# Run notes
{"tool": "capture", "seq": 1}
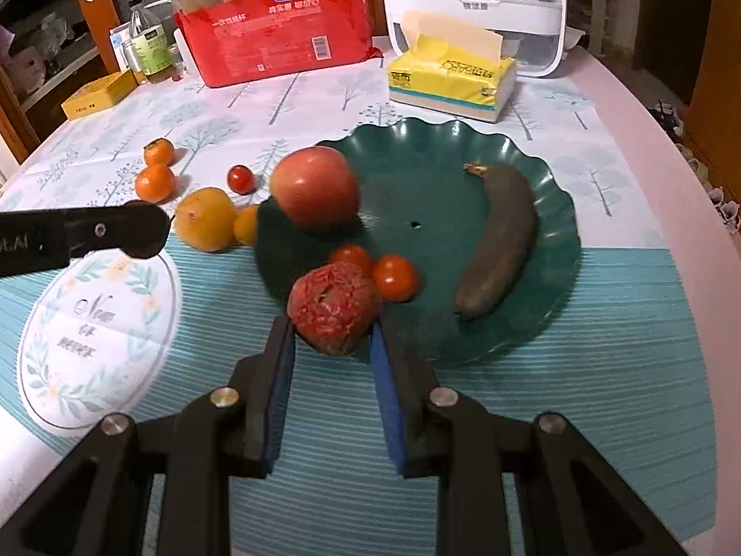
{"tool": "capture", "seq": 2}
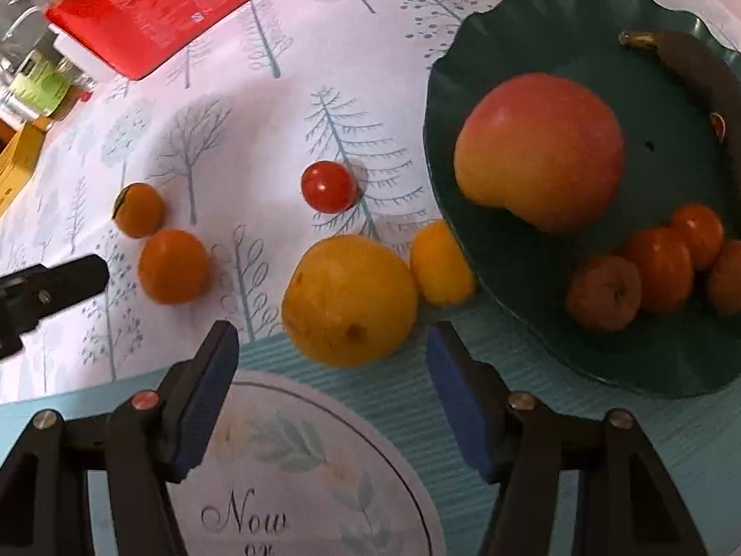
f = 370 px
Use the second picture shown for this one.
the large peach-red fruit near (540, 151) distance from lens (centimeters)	10.1
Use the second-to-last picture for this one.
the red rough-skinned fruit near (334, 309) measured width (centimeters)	2.8
